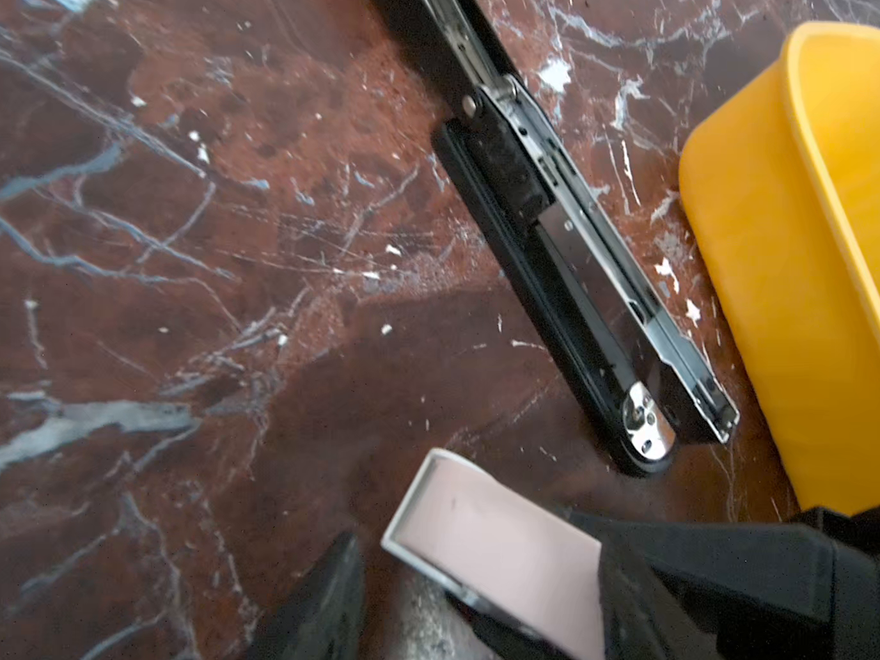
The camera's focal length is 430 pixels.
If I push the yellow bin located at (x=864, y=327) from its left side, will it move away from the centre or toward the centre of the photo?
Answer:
Away from the centre.
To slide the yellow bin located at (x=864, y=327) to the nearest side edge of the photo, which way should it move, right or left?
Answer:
Right.
